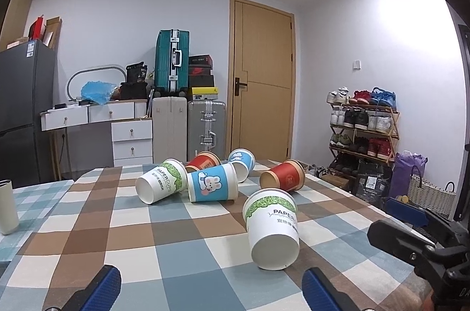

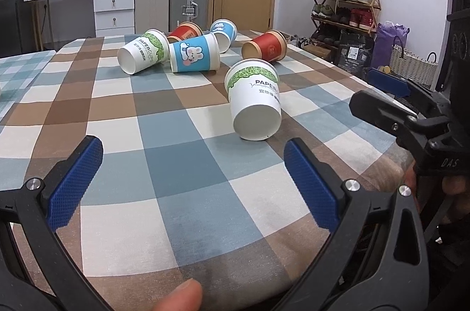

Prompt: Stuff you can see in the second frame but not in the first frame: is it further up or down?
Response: down

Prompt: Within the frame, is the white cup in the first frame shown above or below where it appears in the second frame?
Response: below

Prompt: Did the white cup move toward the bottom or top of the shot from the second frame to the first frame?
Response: bottom

